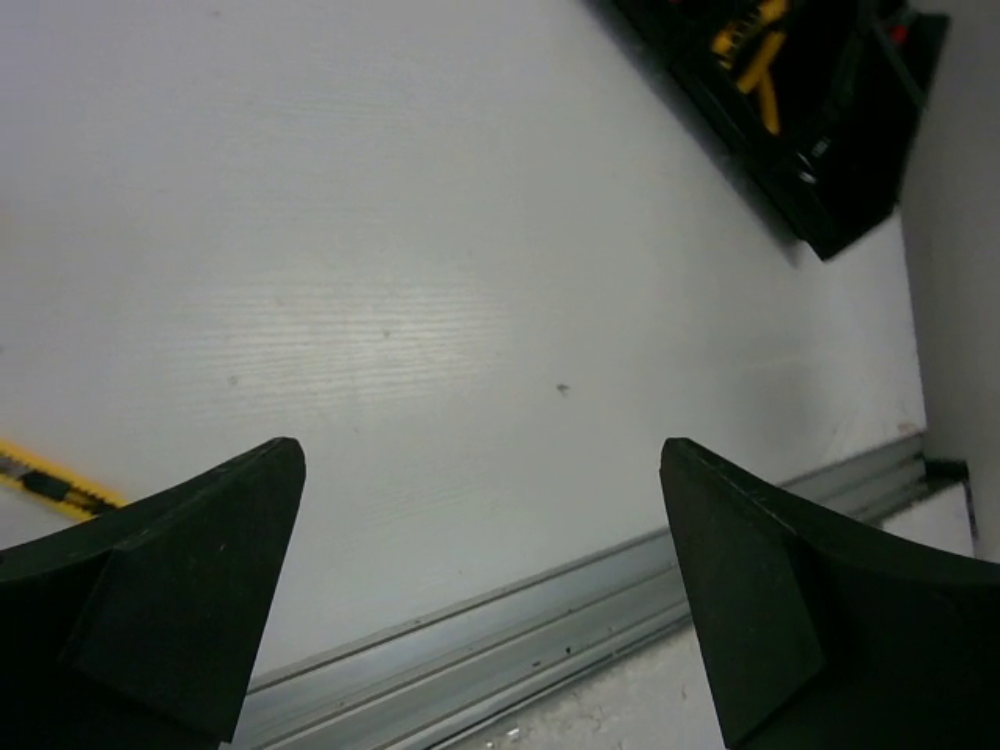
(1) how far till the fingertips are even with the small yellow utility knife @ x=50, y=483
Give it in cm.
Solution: About 4cm along the axis.
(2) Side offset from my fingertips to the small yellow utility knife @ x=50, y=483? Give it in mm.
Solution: Roughly 182mm left for the small yellow utility knife @ x=50, y=483.
